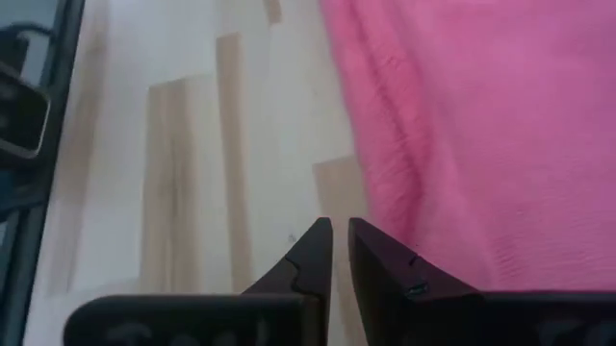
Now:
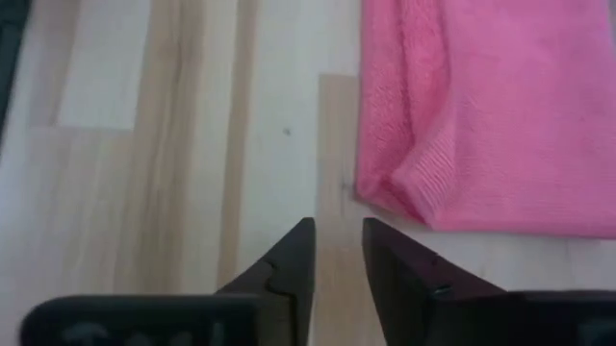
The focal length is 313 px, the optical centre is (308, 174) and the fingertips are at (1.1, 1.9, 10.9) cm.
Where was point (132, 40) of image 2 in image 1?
[132, 188]
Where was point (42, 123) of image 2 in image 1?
[60, 291]
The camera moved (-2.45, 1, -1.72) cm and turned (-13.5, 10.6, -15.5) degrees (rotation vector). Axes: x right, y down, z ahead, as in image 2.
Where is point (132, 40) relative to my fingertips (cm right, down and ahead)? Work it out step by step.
In image 1: (132, 188)
Lens distortion: small
With the camera's turn undone = (132, 188) rotated by (13.5, -10.6, 15.5) degrees = (51, 45)
Disparity in x = 51 - 132 = -81 px
Pixels from centre = 51 - 308 = -257 px
Depth = (focal length * move right - pixels from centre * move ahead) / disparity = (313 * (-2.45) - (-257) * (-1.72)) / (-81) = (-766.85 - 442.04) / (-81) = -1208.89 / (-81) = 14.9 cm
Right of the camera ~ -8.5 cm
Down from the camera ~ -6.5 cm
From the fingertips = (right, down, depth) - fingertips = (-8.5, -6.5, 14.9) - (1.1, 1.9, 10.9) = (-9.6, -8.4, 4.0) cm
Between the fingers? no
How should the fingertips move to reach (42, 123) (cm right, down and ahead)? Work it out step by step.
In image 1: (60, 291)
Lens distortion: small
With the camera's turn undone = (60, 291) rotated by (13.5, -10.6, 15.5) degrees = (-56, 139)
Disparity in x = -56 - 42 = -98 px
Pixels from centre = -56 - 308 = -364 px
Depth = (focal length * move right - pixels from centre * move ahead) / disparity = (313 * (-2.45) - (-364) * (-1.72)) / (-98) = (-766.85 - 626.08) / (-98) = -1392.93 / (-98) = 14.2 cm
Right of the camera ~ -12.2 cm
Down from the camera ~ -2.4 cm
From the fingertips = (right, down, depth) - fingertips = (-12.2, -2.4, 14.2) - (1.1, 1.9, 10.9) = (-13.3, -4.3, 3.3) cm
Between the fingers? no
